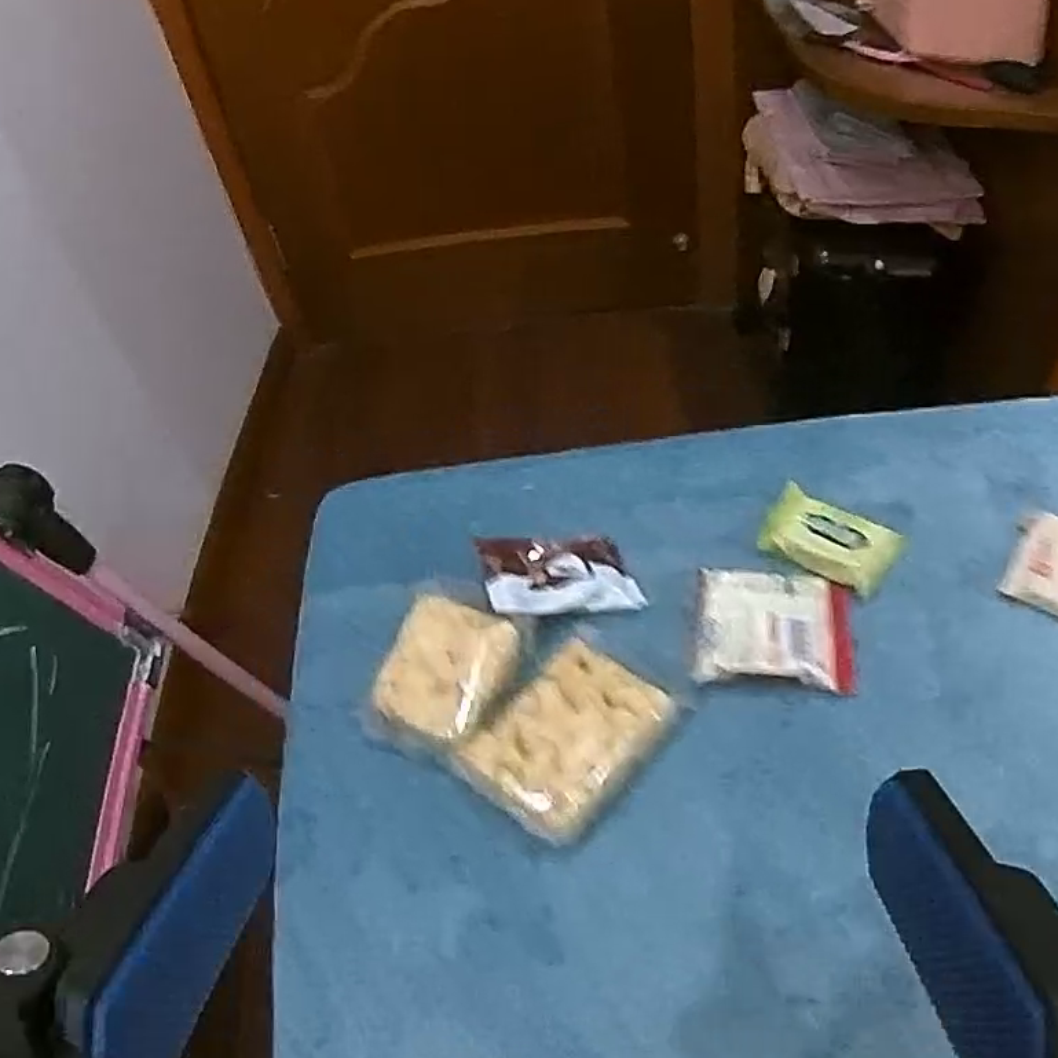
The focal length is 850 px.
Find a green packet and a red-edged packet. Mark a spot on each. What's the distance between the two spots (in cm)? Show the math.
Green packet: at (806, 531), depth: about 44.1 cm
Red-edged packet: at (760, 623), depth: about 41.3 cm
Gap across the image: about 5.7 cm
Depth gap = 44.1 - 41.3 = 2.8 cm
Total distance = sqrt(gap across the image^2 + depth gap^2) = sqrt(5.7^2 + 2.8^2) = 6.4 cm
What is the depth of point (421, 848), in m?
0.384
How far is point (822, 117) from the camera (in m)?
1.051
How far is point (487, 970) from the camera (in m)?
0.346
